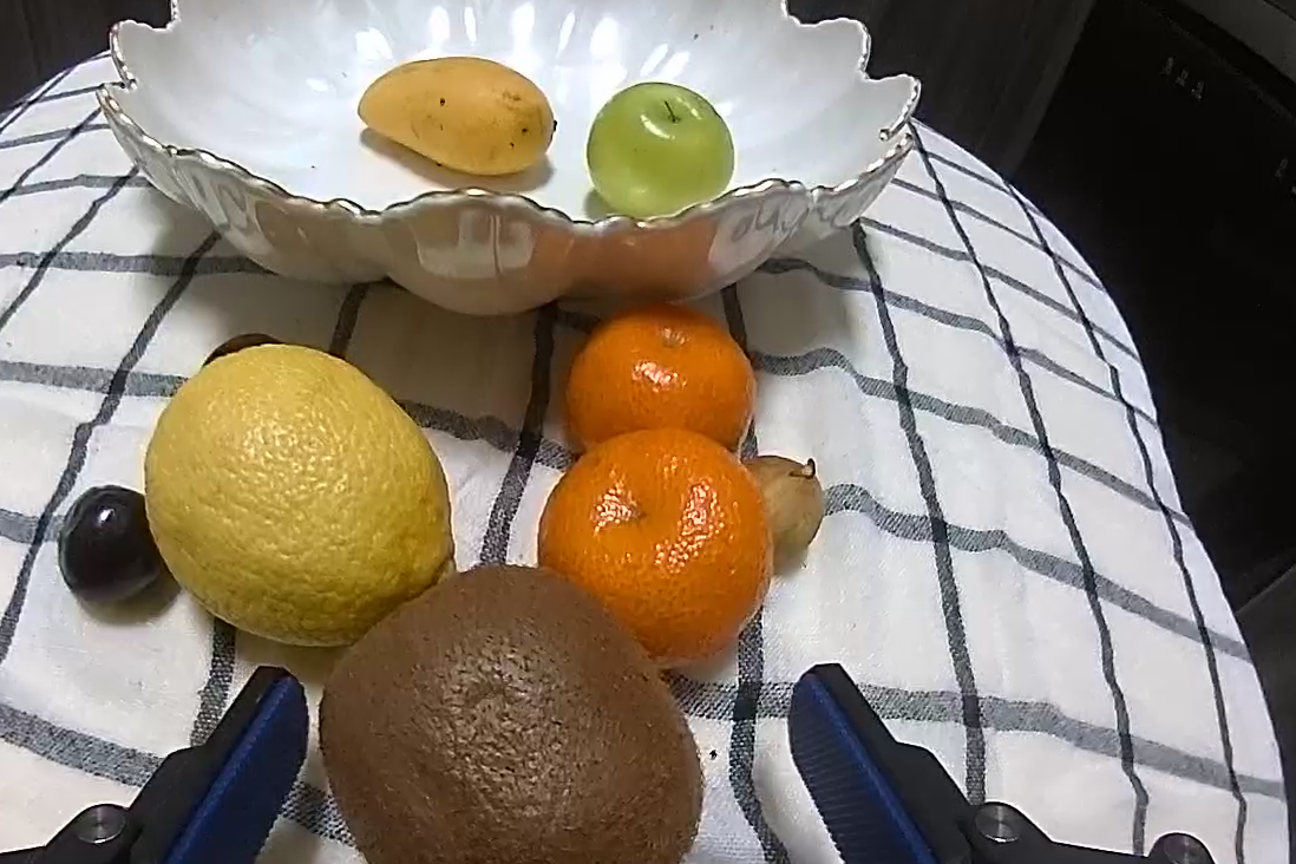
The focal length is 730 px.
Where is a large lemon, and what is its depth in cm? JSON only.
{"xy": [296, 496], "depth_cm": 11.2}
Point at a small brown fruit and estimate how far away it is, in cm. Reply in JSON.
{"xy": [794, 496], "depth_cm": 15.9}
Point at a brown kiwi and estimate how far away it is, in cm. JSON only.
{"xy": [512, 763], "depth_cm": 9.0}
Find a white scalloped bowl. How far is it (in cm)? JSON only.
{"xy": [237, 106], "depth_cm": 23.9}
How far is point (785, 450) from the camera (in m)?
0.193
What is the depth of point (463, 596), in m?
0.107
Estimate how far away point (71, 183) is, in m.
0.237
